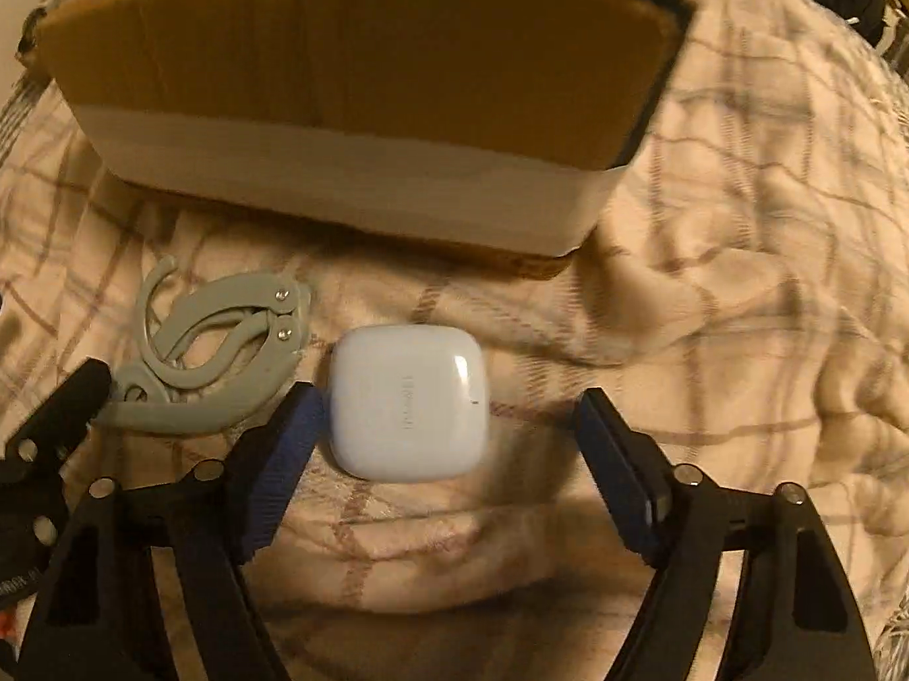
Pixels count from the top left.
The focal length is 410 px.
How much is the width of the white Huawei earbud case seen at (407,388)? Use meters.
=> 0.047 m
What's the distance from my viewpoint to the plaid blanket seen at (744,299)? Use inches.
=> 4.7 in
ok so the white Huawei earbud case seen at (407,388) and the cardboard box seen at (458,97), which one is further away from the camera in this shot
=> the white Huawei earbud case
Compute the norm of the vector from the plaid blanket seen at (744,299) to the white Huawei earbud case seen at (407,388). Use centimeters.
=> 12.2 cm
